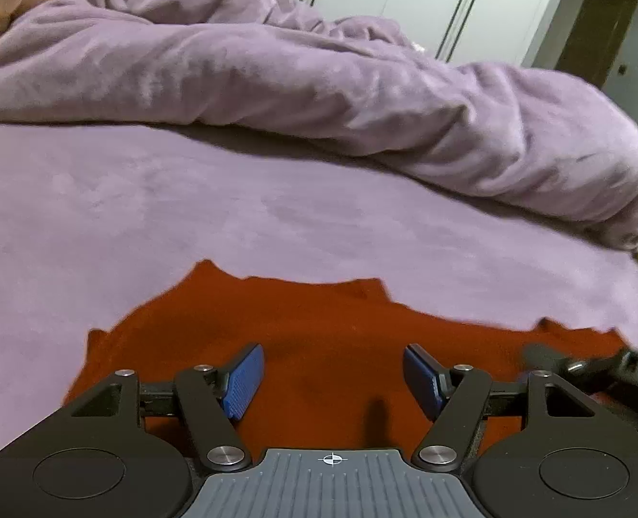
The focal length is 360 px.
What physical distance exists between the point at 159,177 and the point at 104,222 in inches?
3.17

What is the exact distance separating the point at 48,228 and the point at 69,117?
0.217 meters

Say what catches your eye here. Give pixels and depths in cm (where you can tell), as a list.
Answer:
- red garment [330, 322]
- rumpled purple duvet [330, 105]: 38.0 cm
- purple bedsheet [137, 216]: 25.7 cm

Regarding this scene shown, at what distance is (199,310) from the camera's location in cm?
18.4

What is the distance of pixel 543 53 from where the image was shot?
8.513ft

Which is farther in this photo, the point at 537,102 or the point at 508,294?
the point at 537,102

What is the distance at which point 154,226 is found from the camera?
25.4 cm

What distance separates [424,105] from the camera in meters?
0.387

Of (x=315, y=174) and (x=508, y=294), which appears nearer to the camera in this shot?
(x=508, y=294)

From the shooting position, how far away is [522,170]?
1.385 ft

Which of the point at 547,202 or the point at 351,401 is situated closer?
the point at 351,401

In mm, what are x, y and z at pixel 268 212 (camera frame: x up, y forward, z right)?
(40, 306, -43)

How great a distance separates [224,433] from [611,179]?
2.012 feet

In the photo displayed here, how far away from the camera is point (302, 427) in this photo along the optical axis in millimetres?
143

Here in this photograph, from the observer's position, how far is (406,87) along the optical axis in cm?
38.8

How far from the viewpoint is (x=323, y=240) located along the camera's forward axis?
0.971ft

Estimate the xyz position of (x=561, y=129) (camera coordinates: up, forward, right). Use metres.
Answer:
(0.195, 0.421, 0.362)

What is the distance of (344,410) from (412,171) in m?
0.352
